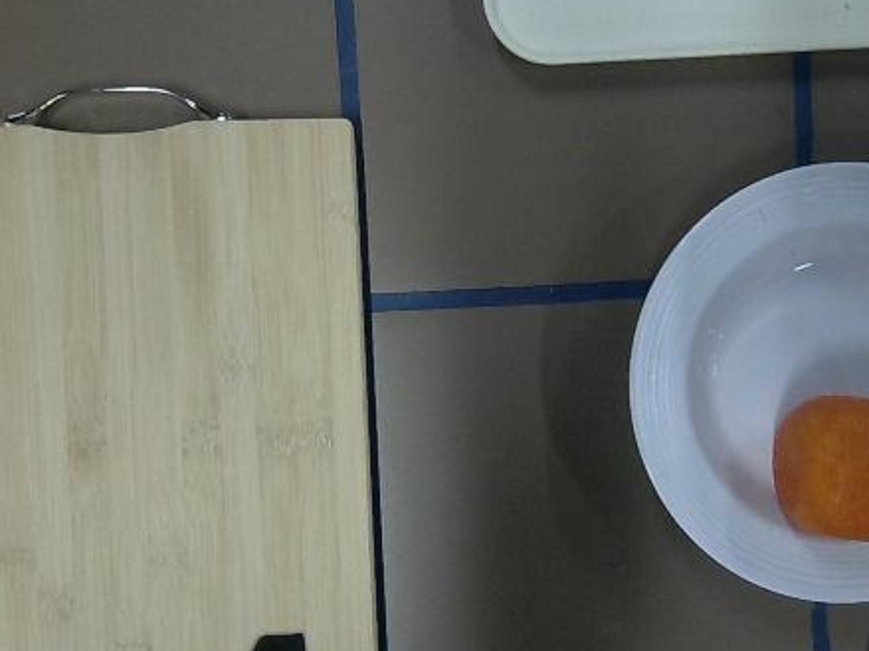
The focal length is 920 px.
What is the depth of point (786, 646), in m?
0.50
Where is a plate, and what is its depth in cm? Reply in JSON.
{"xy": [840, 276], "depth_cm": 48.5}
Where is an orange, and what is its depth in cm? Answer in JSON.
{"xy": [852, 458], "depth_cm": 42.9}
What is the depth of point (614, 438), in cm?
49.4
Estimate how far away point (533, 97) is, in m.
0.48
